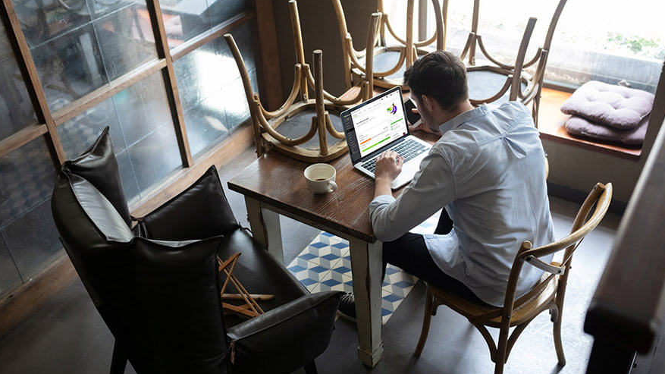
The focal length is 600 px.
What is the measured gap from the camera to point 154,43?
312 cm

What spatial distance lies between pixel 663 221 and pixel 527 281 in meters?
1.71

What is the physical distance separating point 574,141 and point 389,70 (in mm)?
1105

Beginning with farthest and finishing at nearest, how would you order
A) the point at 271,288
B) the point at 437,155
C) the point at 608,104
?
the point at 608,104 → the point at 271,288 → the point at 437,155

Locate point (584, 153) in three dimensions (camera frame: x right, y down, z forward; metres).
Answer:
(1.33, -0.18, 3.17)

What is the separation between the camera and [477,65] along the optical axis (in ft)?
9.60

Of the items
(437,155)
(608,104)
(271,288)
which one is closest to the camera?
(437,155)

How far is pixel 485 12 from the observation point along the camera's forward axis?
3571 millimetres

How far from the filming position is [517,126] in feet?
6.35

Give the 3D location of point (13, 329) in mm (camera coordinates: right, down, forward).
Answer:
(-1431, 639, 2691)

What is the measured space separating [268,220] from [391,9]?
1.79 m

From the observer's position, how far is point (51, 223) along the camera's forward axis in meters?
2.82

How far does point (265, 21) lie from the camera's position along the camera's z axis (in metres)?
3.80

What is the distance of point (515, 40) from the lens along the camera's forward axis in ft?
11.7

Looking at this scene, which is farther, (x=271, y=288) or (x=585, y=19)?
(x=585, y=19)

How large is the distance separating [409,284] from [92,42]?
6.07 feet

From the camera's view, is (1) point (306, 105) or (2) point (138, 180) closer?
(1) point (306, 105)

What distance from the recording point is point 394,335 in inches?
100

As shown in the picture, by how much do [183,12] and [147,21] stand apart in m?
0.27

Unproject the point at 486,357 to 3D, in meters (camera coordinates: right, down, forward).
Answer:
(0.62, 0.69, 2.42)

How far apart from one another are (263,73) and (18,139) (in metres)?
1.77

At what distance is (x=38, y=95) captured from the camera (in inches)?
101
